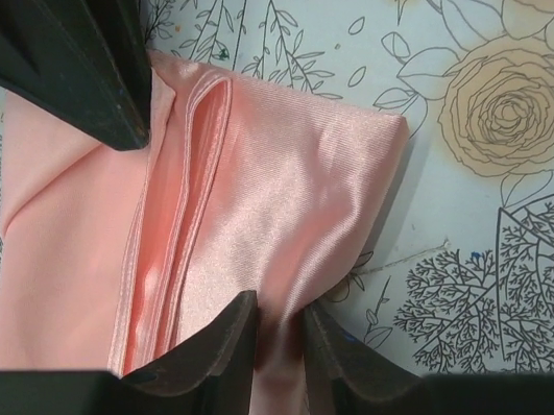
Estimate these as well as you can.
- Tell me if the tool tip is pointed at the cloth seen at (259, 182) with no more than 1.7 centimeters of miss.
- no
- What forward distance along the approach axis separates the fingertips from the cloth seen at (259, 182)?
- ~1.2 inches
